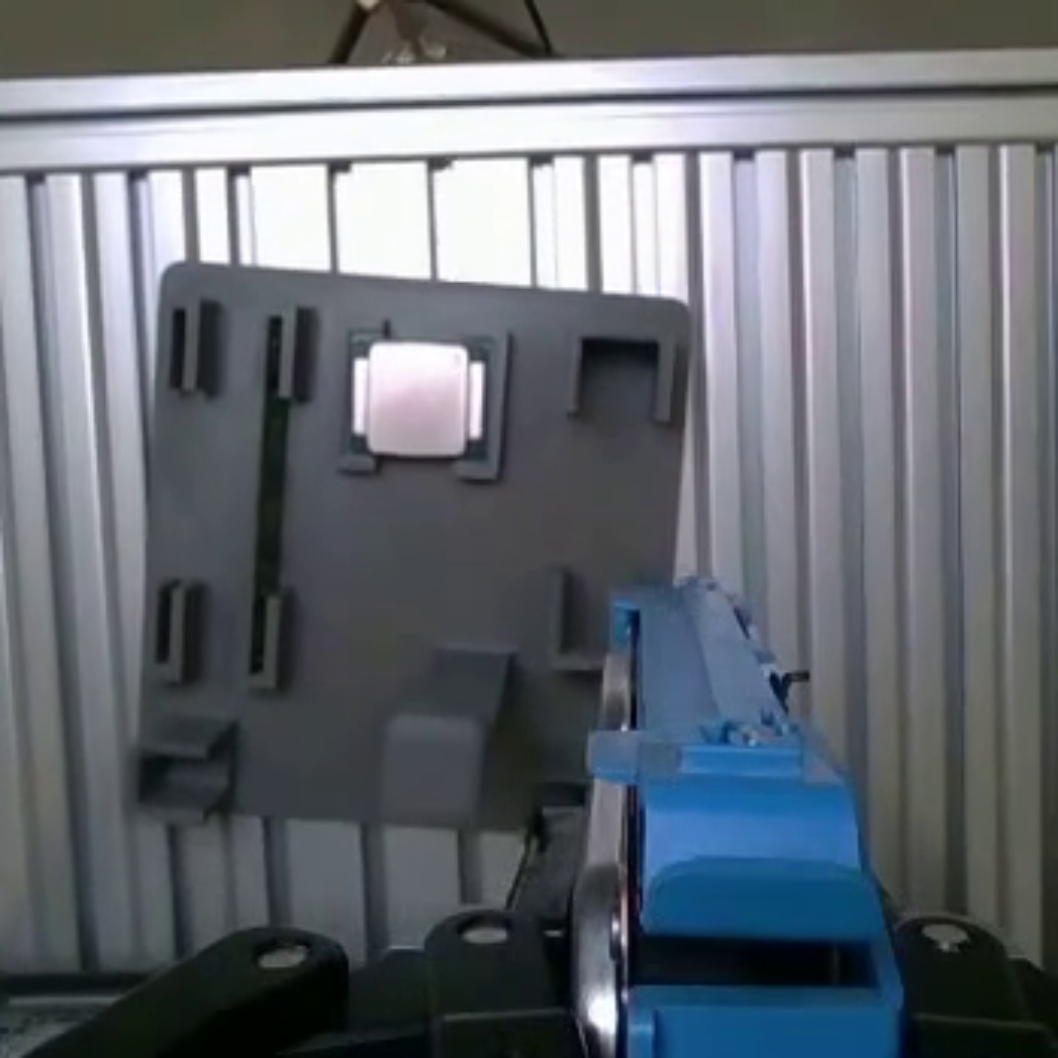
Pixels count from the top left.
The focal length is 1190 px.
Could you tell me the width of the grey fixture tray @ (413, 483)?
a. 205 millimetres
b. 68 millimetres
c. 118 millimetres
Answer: a
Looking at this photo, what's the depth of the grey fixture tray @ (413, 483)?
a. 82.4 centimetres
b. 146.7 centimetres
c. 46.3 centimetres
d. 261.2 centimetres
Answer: c
